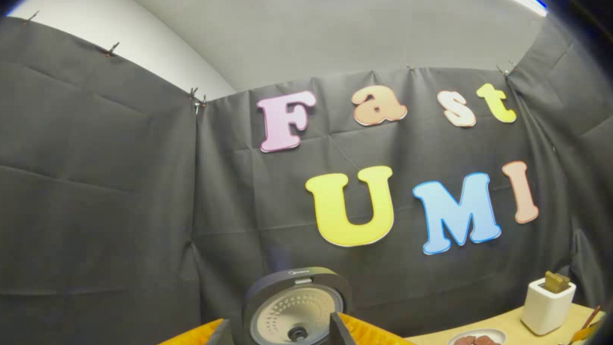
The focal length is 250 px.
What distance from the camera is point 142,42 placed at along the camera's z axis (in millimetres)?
1777

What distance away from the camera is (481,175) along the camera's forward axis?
91.4 centimetres

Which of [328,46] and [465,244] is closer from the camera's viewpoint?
[465,244]

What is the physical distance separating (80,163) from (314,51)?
321.1 centimetres

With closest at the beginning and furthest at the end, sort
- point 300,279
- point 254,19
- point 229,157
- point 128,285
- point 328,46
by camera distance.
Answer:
point 300,279
point 128,285
point 229,157
point 254,19
point 328,46

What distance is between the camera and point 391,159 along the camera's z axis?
3.417 feet

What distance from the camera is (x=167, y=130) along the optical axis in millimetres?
1093

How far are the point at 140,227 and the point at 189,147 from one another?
24.38 inches

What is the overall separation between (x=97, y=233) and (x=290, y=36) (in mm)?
3237

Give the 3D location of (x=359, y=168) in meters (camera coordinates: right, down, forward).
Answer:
(0.237, -0.024, 1.051)

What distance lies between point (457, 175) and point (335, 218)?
608mm

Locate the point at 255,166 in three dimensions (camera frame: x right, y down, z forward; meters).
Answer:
(-0.248, -0.033, 1.158)

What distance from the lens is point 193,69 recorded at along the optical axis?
2.71 metres

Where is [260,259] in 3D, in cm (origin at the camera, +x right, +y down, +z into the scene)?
(-19.0, 42.2, 95.2)

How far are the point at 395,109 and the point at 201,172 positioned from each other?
108.2 cm

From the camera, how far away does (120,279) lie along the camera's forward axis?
57.6cm

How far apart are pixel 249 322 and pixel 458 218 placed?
0.92m

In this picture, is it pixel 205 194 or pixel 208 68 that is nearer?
pixel 205 194

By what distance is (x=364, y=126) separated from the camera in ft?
3.75

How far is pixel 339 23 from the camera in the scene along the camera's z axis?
248.2cm

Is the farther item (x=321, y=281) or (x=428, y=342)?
(x=428, y=342)

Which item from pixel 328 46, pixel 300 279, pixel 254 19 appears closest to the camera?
pixel 300 279

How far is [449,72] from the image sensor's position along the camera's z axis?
1.25 metres
